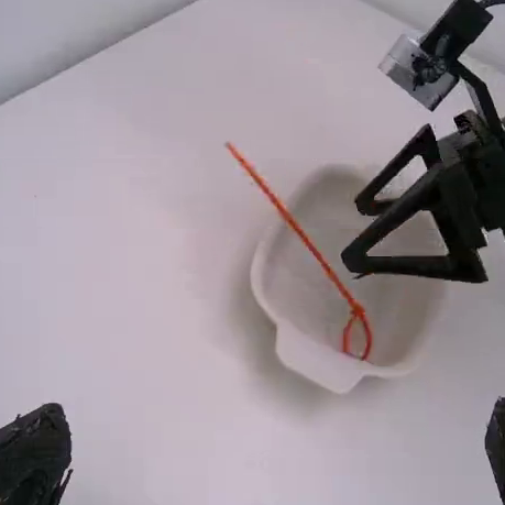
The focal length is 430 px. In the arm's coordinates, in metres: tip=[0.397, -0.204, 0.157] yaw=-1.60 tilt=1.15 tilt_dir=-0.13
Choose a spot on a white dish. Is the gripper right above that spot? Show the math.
White dish: pixel (302, 354)
Where the gripper would land: below the image
Gap right in the image: about 0.049 m
Gap up in the image: about 0.097 m
Image right, in the arm's axes = (cos(yaw), sin(yaw)) = (cos(-1.60), sin(-1.60)) = (-0.029, -1.000)
Image up, in the arm's axes = (-sin(yaw), cos(yaw)) = (1.000, -0.029)
Move = gap right * image right + gap up * image up = 0.049 * (-0.029, -1.000) + 0.097 * (1.000, -0.029) = (0.096, -0.052) m
New position = tip + move = (0.397, -0.204) + (0.096, -0.052) = (0.493, -0.256) m
Distance to move = sqrt(0.096^2 + (-0.052)^2) = 0.109 m
Lined up (within 0.02 m)? 0.109 >= 0.02, so no
